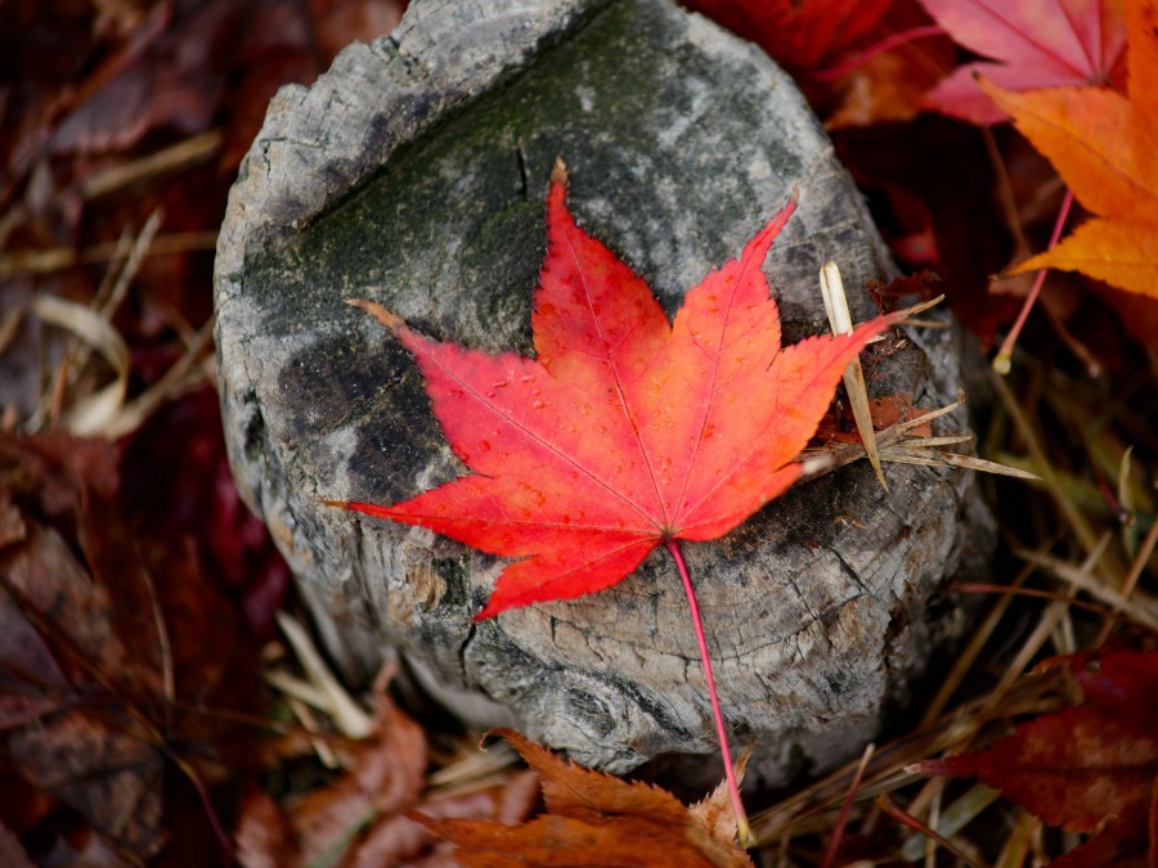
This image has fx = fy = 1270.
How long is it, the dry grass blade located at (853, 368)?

3.0 centimetres

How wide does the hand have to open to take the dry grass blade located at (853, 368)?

0.2 centimetres

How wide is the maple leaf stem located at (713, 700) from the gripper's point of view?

0.1 centimetres

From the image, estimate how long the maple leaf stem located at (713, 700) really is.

3.8 centimetres

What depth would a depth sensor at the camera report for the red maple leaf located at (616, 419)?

15.7 centimetres

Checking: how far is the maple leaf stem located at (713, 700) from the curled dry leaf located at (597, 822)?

2.5 centimetres

